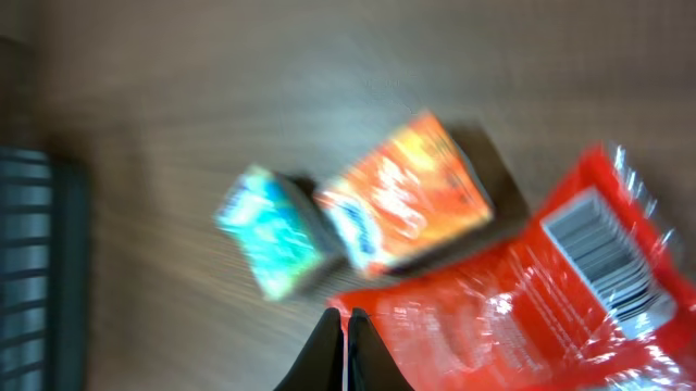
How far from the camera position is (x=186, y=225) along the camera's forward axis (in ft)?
1.01

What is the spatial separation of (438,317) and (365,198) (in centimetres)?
6.3

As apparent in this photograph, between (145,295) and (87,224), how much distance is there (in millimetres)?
156

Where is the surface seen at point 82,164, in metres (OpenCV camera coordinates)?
(-0.331, -0.038, 0.440)

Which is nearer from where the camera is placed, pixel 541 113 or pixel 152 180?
pixel 541 113

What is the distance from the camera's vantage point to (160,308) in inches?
13.00

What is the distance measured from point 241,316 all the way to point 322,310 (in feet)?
0.26

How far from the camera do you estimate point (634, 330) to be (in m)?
0.11

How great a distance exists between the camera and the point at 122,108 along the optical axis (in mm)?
384

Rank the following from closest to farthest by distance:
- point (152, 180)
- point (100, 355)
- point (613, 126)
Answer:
point (613, 126) → point (152, 180) → point (100, 355)

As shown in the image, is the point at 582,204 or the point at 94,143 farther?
the point at 94,143

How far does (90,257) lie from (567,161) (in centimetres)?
49.4

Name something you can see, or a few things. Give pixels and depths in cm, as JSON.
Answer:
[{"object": "red packet", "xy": [511, 310], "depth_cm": 13.0}]

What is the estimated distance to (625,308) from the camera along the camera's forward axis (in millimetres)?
112

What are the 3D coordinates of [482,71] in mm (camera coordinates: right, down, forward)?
(66, -59, 169)

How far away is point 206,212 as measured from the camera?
292mm

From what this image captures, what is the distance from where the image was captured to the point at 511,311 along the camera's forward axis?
0.13 m

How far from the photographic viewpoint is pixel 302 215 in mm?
202
